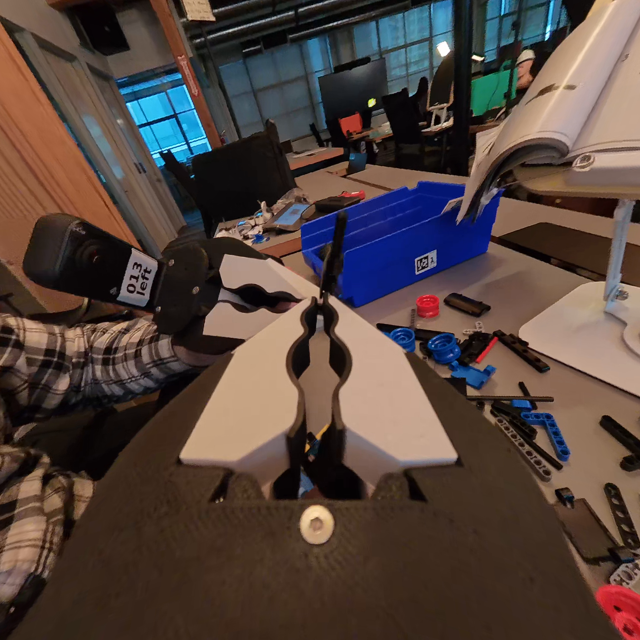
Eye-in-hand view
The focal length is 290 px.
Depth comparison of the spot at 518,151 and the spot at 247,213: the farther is the spot at 247,213.
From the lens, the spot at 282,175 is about one hundred eight centimetres away.
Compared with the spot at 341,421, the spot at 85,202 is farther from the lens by fifty centimetres.
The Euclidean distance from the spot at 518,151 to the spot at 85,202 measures seventy-two centimetres.
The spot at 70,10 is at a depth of three hundred eighty-nine centimetres.
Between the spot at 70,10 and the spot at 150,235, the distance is three hundred one centimetres.
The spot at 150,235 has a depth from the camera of four hundred seventeen centimetres.
